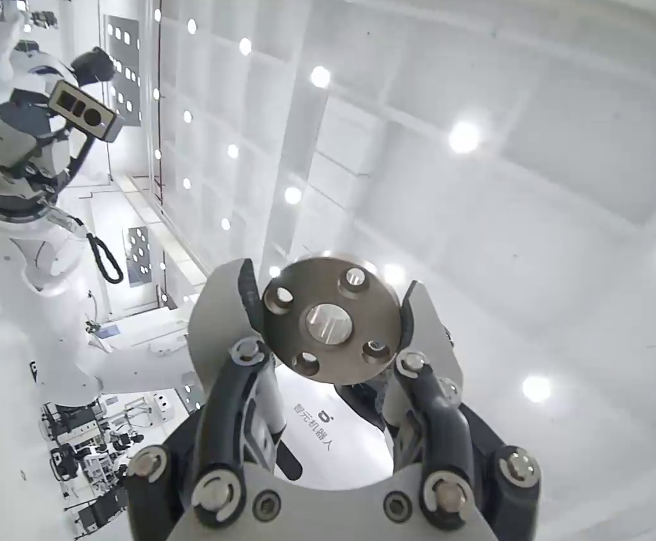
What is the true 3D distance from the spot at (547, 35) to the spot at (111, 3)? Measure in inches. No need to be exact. 289 in
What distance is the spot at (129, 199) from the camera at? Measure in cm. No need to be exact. 688 cm
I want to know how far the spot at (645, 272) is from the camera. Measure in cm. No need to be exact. 255 cm
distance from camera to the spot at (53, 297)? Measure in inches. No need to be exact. 16 in
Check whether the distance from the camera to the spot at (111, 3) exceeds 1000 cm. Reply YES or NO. NO
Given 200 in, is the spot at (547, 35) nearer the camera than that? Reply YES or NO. YES
